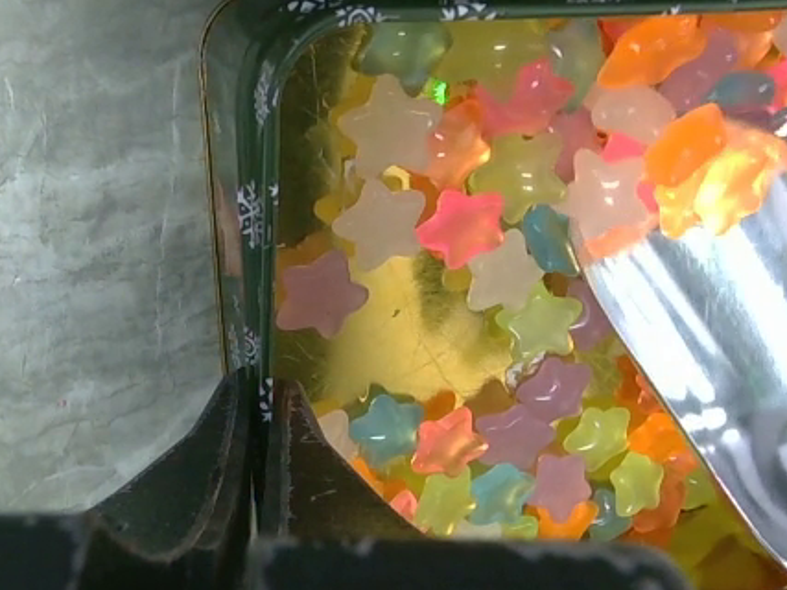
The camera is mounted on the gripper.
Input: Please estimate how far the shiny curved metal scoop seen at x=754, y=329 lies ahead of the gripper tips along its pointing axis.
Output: Approx. 3.1 centimeters.
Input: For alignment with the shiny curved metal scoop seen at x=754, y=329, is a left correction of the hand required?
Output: no
